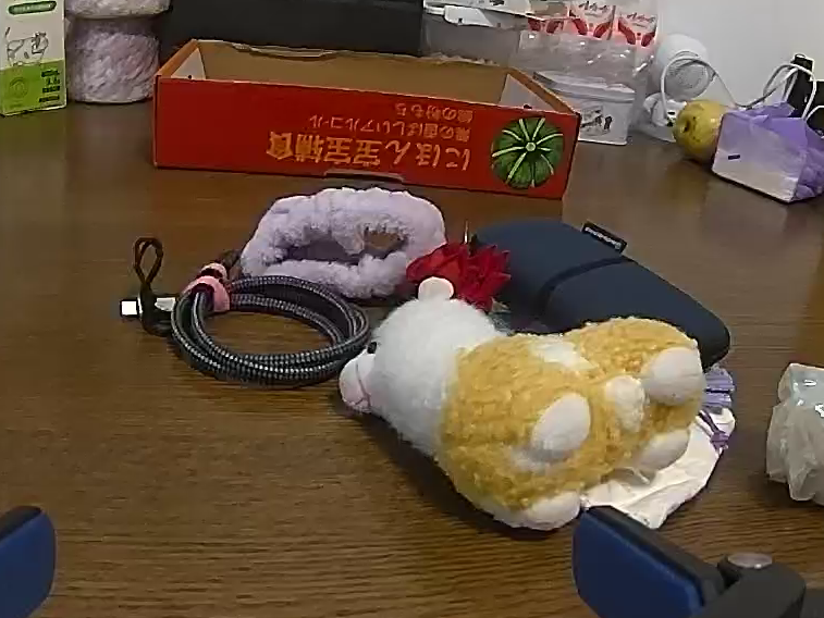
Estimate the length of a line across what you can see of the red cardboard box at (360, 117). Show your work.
Actual size ≈ 32.1 cm
Edges: (155, 100), (577, 135)
Apparent size = sqrt((577 - 155)^2 + (135 - 100)^2) = 423 px
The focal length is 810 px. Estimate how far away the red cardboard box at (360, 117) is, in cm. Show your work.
Depth = focal length * actual size / apparent size = 810 * 32.1 / 423 = 61.5 cm
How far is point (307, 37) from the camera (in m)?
0.786
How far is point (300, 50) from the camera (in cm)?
78.9
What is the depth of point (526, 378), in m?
0.250
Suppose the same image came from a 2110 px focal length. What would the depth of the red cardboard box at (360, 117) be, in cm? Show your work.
Depth = focal length * actual size / apparent size = 2110 * 32.1 / 423 = 160.1 cm
